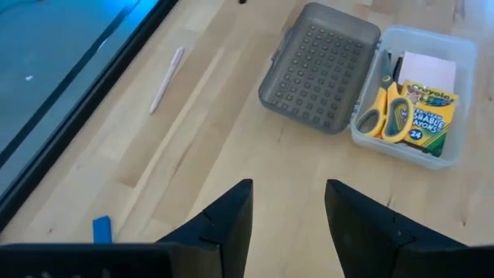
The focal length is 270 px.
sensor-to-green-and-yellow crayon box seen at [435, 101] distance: 34.9 cm
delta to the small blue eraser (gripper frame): 21.8 cm left, 16.3 cm down and 18.6 cm forward
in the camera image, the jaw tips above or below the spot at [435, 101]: below
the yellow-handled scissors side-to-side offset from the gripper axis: 14.5 cm right
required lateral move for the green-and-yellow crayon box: right
